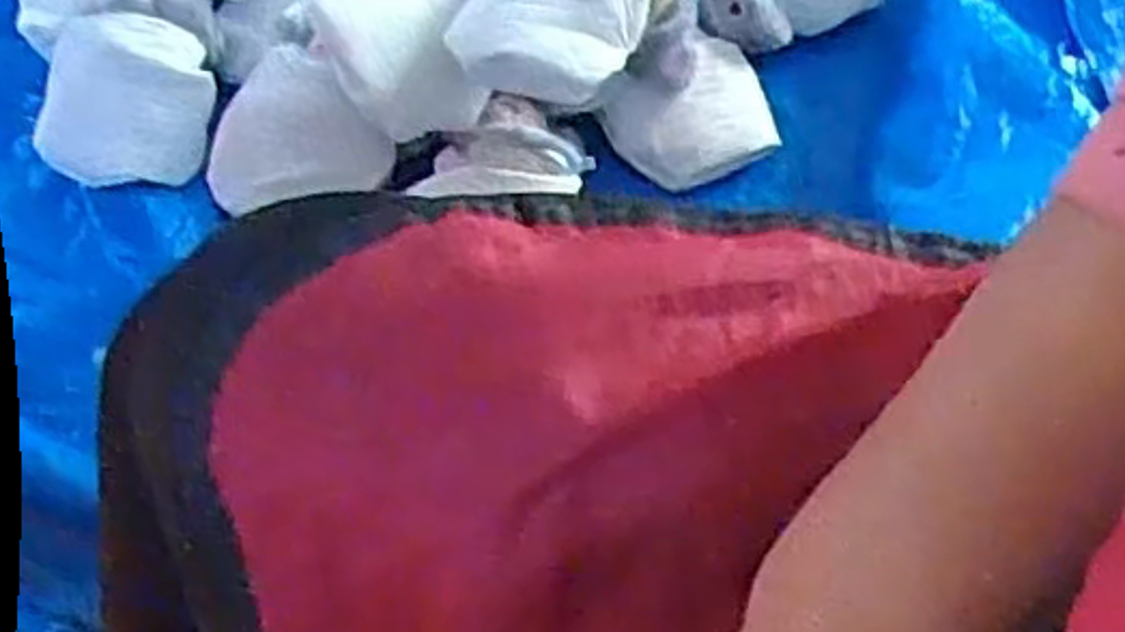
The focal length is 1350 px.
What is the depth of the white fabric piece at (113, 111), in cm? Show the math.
Edge pixels: (40, 105), (215, 104)
True span ≈ 12.4 cm
Span in the image = sqrt((215 - 40)^2 + (105 - 104)^2) = 175 px
Depth = focal length * true span / span in the image = 1350 * 12.4 / 175 = 95.7 cm
